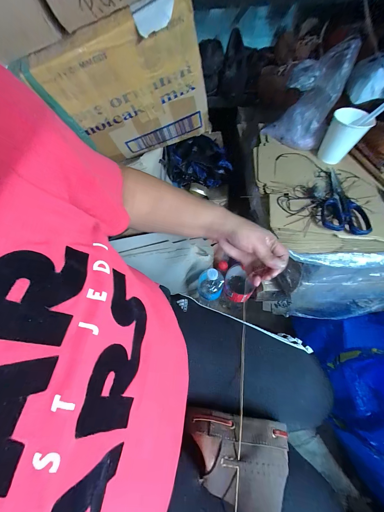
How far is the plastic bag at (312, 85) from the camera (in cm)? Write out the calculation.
Edge pixels: (347, 38), (295, 149)
Real span ≈ 26.5 cm
Span in pixels = √((347 − 295)² + (149 − 38)²) = 123 px
Focal length ≈ 210 px
Depth = focal length × real span / span in pixels = 210 × 26.5 / 123 = 45.2 cm
